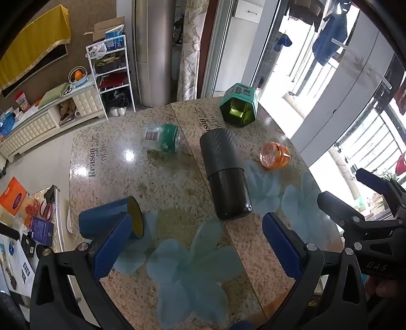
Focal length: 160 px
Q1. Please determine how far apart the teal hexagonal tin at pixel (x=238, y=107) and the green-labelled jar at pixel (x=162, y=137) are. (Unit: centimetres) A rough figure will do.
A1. The distance of the teal hexagonal tin at pixel (x=238, y=107) from the green-labelled jar at pixel (x=162, y=137) is about 21 cm.

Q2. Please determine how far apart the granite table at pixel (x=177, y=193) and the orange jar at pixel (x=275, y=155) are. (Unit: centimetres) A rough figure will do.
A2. The distance of the granite table at pixel (x=177, y=193) from the orange jar at pixel (x=275, y=155) is about 23 cm.

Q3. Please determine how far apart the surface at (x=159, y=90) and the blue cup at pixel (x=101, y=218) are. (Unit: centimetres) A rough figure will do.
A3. The distance of the surface at (x=159, y=90) from the blue cup at pixel (x=101, y=218) is about 141 cm.

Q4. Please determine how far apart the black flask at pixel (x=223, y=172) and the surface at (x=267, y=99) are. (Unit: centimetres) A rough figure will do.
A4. The distance of the black flask at pixel (x=223, y=172) from the surface at (x=267, y=99) is about 208 cm.

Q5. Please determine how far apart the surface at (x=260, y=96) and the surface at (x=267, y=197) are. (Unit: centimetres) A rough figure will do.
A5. The distance of the surface at (x=260, y=96) from the surface at (x=267, y=197) is about 170 cm.

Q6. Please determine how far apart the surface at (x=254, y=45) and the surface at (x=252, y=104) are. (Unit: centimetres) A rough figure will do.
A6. The distance of the surface at (x=254, y=45) from the surface at (x=252, y=104) is about 68 cm.

